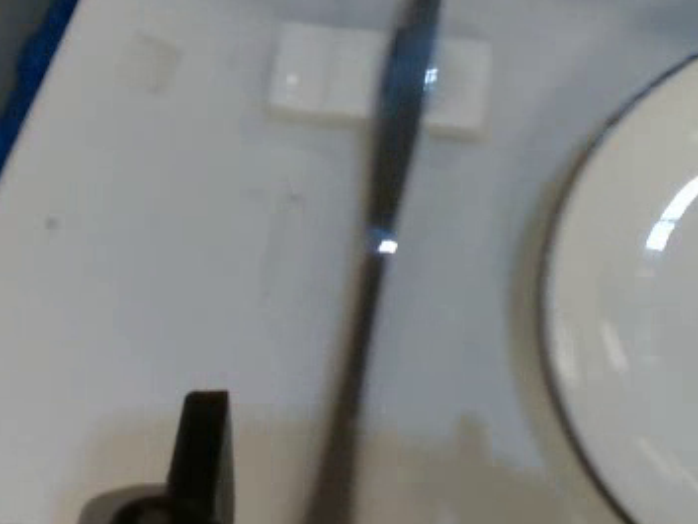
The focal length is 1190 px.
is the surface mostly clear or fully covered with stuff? mostly clear
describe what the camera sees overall A white surface with a long, shiny metal utensil running down the middle, resting across a small white block near the top. A pale round dish with a dark rim is partly in view on the right, and a black part sticks up at the bottom left. The picture is a bit blurry, with a patch of blue in the top left corner.
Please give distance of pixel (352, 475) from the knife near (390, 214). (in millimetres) 88 mm
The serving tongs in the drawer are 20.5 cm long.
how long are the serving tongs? The serving tongs are 20.5 cm long.
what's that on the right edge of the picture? a pale plate with a dark rim
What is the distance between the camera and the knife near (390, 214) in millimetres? 409 mm
